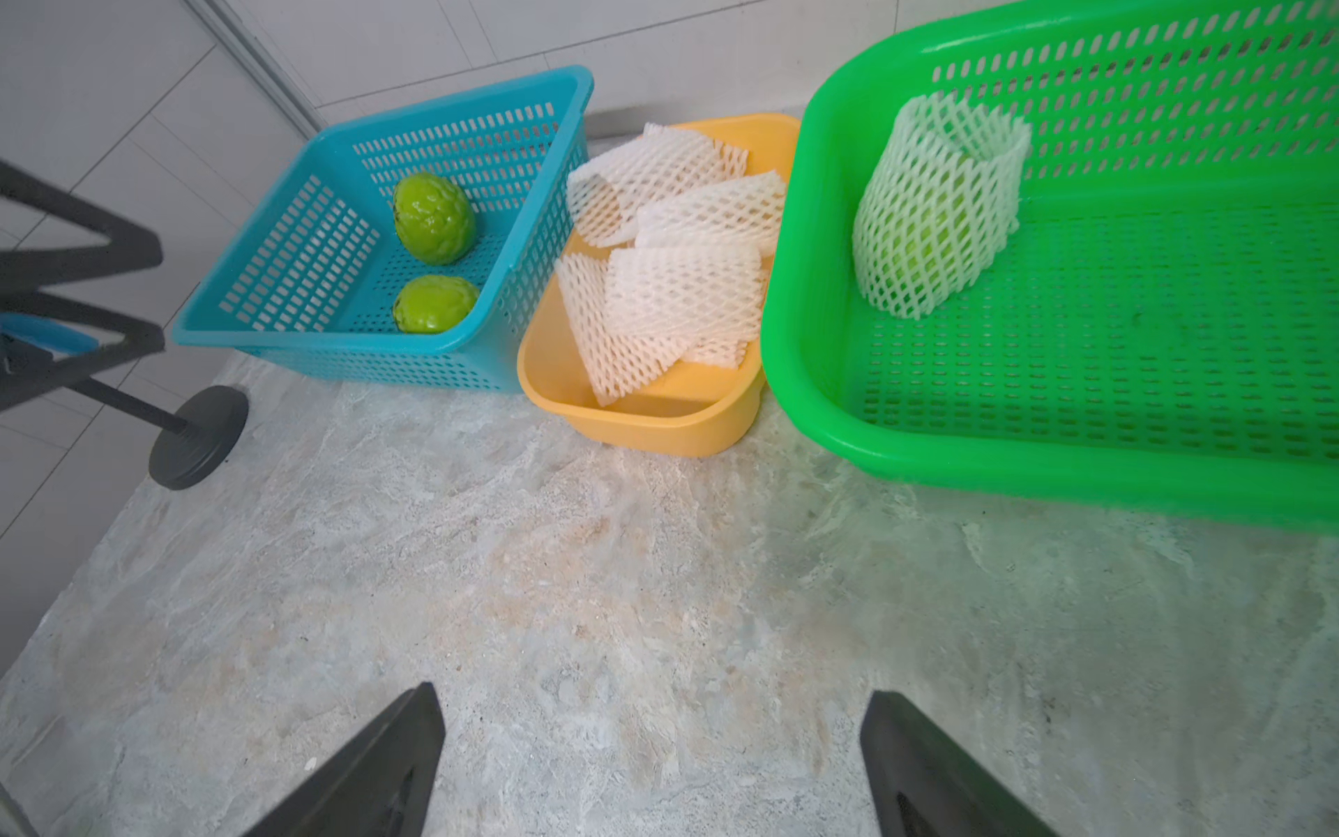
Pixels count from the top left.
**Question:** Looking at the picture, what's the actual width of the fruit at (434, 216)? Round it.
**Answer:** Around 7 centimeters across.

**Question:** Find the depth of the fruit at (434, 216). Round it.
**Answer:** That's 44 centimeters.

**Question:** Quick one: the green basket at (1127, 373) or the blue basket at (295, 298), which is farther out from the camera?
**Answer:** That would be the blue basket.

